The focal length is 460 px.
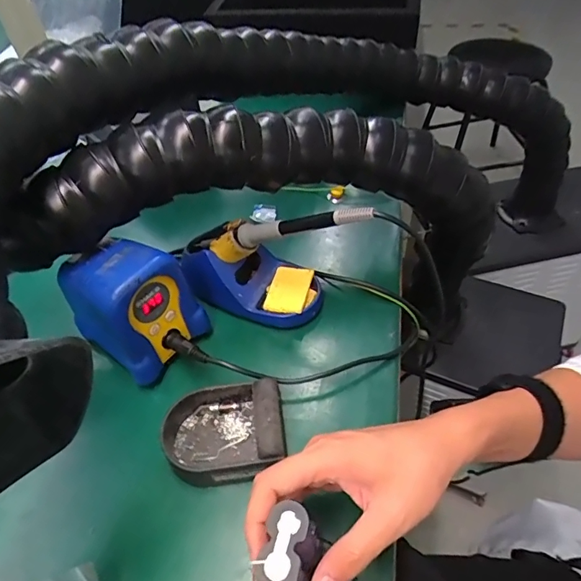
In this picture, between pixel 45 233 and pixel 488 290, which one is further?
pixel 488 290

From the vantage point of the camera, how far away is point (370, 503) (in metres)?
0.280

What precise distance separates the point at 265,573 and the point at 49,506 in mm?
223

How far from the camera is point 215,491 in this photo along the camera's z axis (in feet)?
1.213

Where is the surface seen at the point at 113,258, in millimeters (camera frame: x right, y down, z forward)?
(-154, -28, 399)

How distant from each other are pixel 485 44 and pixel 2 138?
1691 millimetres

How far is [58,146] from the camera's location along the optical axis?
1.245ft

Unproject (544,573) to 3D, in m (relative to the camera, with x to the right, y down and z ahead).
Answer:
(0.241, 0.268, 0.432)

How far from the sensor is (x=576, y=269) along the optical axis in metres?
0.997

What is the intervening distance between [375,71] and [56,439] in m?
0.725

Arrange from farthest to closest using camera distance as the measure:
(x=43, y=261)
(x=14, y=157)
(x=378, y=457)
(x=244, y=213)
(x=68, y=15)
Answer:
(x=68, y=15) > (x=244, y=213) > (x=43, y=261) > (x=14, y=157) > (x=378, y=457)

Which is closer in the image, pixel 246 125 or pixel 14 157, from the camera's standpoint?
pixel 14 157

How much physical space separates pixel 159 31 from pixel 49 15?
57.6cm

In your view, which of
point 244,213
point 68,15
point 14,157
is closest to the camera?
point 14,157

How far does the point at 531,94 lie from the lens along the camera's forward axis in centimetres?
77.0

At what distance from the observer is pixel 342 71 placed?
2.394ft

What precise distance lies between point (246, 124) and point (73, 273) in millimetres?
204

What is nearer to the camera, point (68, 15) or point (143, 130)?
point (143, 130)

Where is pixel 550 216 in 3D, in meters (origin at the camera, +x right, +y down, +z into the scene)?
(0.563, -0.160, 0.987)

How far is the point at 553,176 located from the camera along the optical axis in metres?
0.955

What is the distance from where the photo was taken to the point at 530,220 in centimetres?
98.7

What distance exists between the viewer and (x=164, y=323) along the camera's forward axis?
0.427 metres

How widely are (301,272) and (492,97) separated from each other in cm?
53.9
